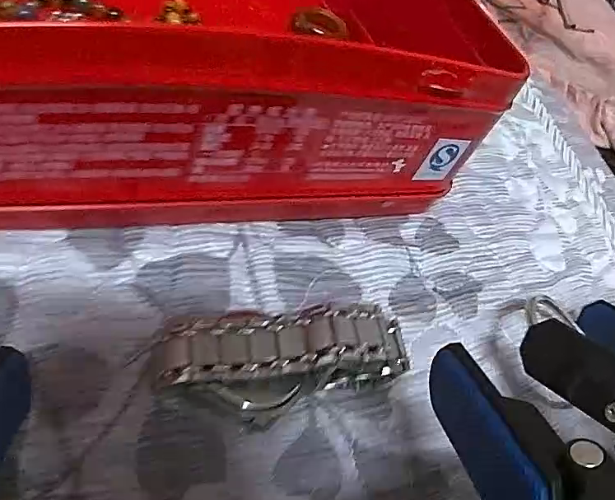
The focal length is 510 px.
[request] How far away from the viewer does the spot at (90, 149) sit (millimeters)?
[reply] Approximately 110 millimeters.
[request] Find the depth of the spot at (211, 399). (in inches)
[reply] I'd say 4.8 inches.
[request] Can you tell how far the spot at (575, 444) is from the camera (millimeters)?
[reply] It's roughly 77 millimeters from the lens.
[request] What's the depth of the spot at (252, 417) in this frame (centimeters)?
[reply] That's 12.4 centimeters.
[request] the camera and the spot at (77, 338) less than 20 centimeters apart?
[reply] Yes
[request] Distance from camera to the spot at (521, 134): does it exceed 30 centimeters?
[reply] No
